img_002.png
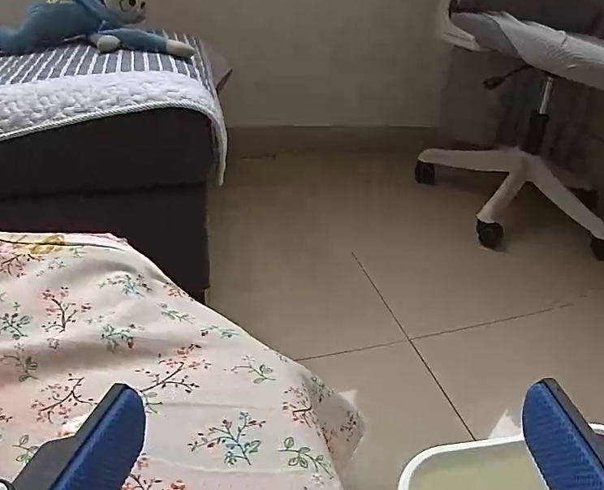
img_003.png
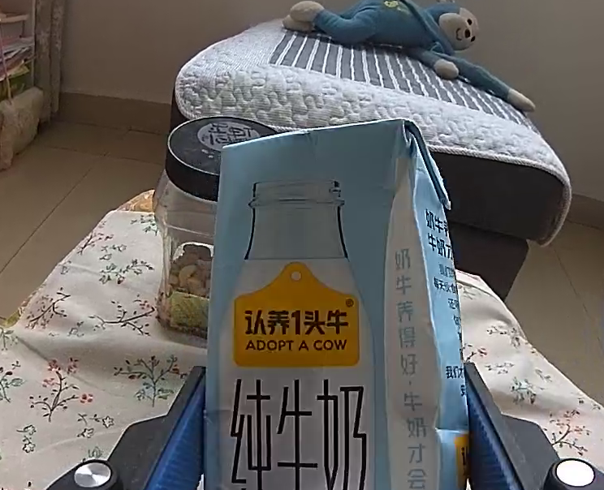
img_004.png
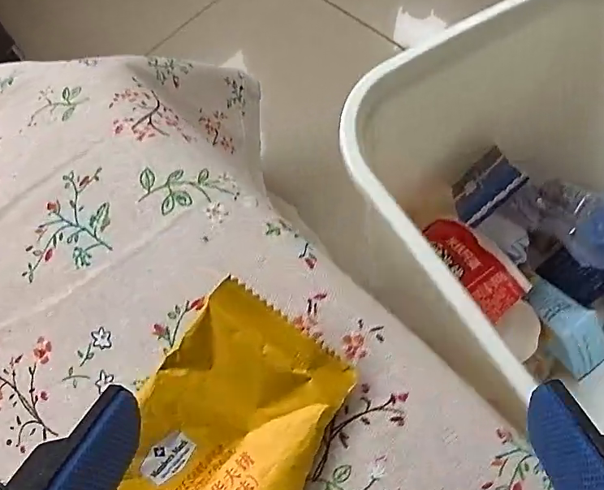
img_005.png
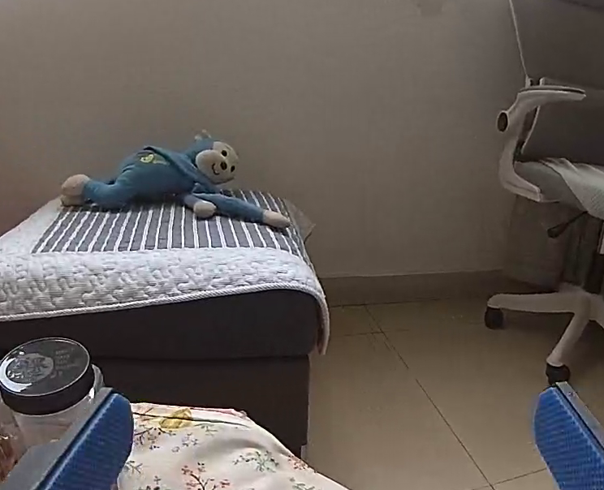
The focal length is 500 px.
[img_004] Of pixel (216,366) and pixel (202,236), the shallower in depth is pixel (216,366).
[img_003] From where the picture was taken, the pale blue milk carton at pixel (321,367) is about 98 millimeters away.
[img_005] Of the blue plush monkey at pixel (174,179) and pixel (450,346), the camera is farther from pixel (450,346).
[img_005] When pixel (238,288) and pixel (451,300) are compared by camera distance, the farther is pixel (451,300).
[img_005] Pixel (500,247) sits 1496 millimeters from the camera.
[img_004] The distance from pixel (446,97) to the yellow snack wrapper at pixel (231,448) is 178 millimeters.
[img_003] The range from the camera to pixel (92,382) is 356 millimeters.
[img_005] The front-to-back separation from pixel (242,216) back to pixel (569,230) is 478 millimeters.
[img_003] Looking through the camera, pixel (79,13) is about 1129 millimeters away.
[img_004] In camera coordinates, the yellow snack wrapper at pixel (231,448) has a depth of 154 millimeters.
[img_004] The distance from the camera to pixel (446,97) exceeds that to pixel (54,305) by 40 millimeters.
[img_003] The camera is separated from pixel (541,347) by 857 millimeters.
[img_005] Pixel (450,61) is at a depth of 1268 millimeters.
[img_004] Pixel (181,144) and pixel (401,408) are 142 millimeters apart.
